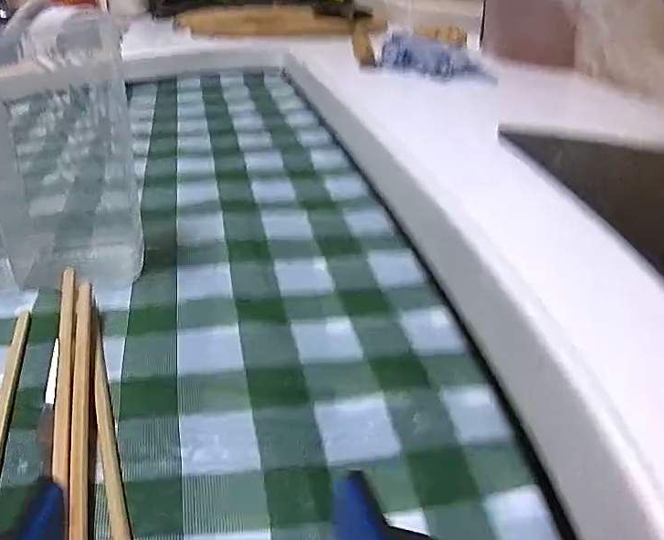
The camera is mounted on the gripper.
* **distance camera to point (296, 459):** 0.21 meters
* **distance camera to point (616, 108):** 0.59 meters
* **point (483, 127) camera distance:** 0.43 meters
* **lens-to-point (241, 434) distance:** 0.22 meters
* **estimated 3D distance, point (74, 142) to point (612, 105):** 0.59 meters
